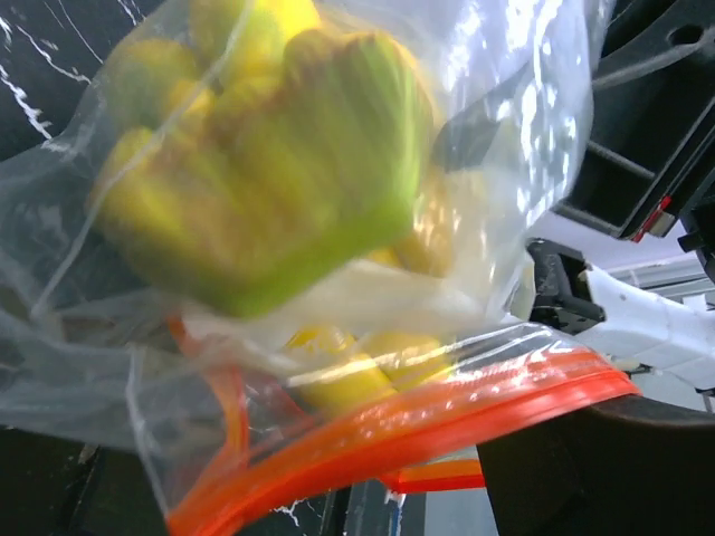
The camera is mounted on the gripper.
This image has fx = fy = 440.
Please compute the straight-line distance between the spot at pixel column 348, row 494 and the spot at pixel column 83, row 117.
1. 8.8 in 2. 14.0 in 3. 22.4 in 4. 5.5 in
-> 1
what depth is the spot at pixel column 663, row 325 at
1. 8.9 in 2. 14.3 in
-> 2
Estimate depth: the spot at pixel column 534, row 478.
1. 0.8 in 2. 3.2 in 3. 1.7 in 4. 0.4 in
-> 2
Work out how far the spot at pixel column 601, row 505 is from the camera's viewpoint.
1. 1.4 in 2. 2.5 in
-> 2
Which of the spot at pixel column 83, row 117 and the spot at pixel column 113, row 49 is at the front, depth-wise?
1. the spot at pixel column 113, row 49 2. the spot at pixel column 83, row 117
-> 2
